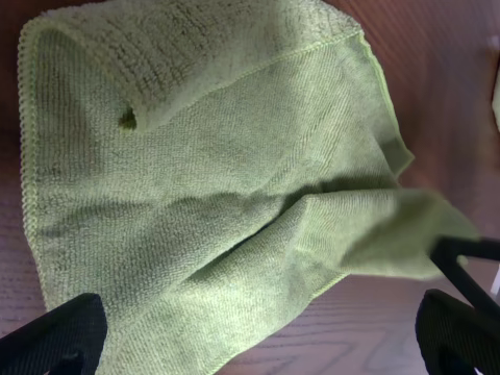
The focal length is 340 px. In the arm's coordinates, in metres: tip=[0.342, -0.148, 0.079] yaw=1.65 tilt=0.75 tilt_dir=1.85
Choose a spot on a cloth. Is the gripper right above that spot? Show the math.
Cloth: pixel (216, 155)
Going straight down, the gripper lands at: (129, 217)
Error right in the image ~ 0.048 m
Error up in the image ~ 0.022 m
Image right, in the arm's axes = (cos(yaw), sin(yaw)) = (cos(1.65), sin(1.65)) = (-0.079, 0.997)
Image up, in the arm's axes = (-sin(yaw), cos(yaw)) = (-0.997, -0.079)
Move = error right * image right + error up * image up = 0.048 * (-0.079, 0.997) + 0.022 * (-0.997, -0.079) = (-0.026, 0.046) m
New position = tip + move = (0.342, -0.148) + (-0.026, 0.046) = (0.316, -0.102) m
Length of the move = sqrt((-0.026)**2 + 0.046**2) = 0.053 m
Lined up (within 0.02 m)? 0.053 >= 0.02, so no
